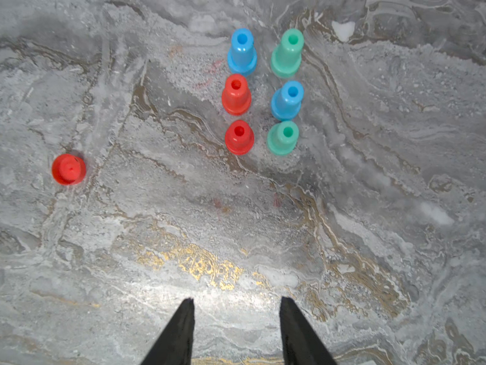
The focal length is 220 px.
grip width for the green cap at [285, 59] = 2.2 centimeters
the blue cap at [243, 54] camera range = 16.9 centimeters
the blue cap at [243, 54] to the green cap at [285, 59] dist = 3.5 centimeters
camera-to-round red plastic cap at [239, 135] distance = 17.4 centimeters
